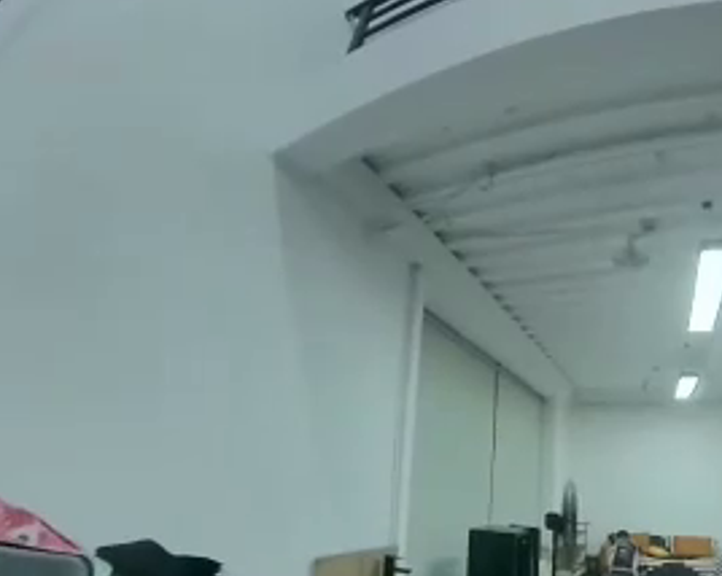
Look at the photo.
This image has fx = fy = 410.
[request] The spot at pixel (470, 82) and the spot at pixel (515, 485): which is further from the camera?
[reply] the spot at pixel (515, 485)
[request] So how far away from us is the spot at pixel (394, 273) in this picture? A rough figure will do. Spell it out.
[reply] two hundred fifty-two centimetres
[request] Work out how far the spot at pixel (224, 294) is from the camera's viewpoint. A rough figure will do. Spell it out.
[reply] one hundred fifty-nine centimetres
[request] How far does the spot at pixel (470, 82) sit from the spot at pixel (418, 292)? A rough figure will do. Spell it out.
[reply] one hundred forty-four centimetres
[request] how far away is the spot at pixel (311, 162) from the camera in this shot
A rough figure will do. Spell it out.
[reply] one hundred ninety-two centimetres
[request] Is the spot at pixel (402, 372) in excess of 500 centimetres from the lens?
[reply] no
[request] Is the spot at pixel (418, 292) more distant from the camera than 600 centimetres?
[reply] no
